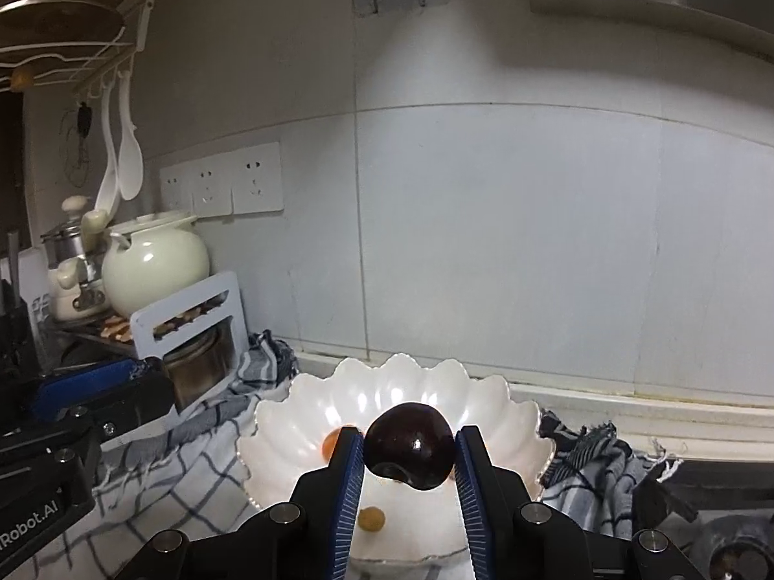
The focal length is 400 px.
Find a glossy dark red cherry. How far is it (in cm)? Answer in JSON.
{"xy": [410, 448], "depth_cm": 11.2}
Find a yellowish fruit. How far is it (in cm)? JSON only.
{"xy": [370, 520], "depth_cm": 30.8}
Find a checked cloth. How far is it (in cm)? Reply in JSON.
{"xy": [157, 467], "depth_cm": 36.3}
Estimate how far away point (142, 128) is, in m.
0.50
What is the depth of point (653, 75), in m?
0.28
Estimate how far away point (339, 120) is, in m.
0.41
